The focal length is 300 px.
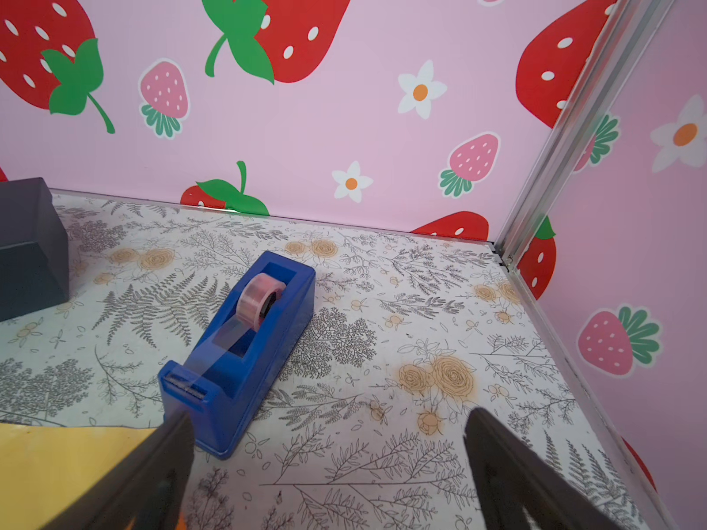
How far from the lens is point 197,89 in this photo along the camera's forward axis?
1.270 ft

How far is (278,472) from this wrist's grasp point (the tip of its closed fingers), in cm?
16.5

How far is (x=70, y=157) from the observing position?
43.3 cm

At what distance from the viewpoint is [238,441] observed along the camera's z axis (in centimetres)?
22.2

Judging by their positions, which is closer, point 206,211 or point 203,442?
point 203,442

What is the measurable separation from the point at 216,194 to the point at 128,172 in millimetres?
142

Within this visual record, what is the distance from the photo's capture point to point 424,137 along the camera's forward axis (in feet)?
1.419

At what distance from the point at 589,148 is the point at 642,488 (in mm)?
350

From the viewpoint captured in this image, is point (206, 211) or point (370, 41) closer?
point (370, 41)

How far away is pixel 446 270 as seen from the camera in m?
0.430

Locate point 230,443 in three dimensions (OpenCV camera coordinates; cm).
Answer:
(-9.1, 12.3, 21.6)

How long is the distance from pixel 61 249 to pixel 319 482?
365 millimetres

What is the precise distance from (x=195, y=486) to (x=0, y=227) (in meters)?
0.283

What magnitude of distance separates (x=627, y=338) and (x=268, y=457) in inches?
14.68

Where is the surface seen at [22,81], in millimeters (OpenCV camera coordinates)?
(-462, -239, 373)

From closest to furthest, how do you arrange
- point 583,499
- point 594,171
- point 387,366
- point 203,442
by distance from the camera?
point 583,499, point 203,442, point 387,366, point 594,171

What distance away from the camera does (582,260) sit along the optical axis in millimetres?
402

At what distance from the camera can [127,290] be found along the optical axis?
12.44 inches

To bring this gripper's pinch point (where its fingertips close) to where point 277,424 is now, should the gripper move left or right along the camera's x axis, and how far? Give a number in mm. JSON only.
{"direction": "left", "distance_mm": 55}

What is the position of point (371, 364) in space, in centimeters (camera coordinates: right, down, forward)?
(1.7, 9.2, 30.0)

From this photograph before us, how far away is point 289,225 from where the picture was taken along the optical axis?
0.453 meters

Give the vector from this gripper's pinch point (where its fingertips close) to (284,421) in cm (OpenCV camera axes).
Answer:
(-5.0, 7.3, 15.1)

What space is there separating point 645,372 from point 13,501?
52.4cm

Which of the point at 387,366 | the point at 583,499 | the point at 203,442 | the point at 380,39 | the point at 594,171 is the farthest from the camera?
the point at 594,171

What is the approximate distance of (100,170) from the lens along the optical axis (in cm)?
44.6

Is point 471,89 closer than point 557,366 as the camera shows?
No

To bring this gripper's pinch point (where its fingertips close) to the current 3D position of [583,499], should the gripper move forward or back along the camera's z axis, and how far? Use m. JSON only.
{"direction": "back", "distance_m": 0.029}
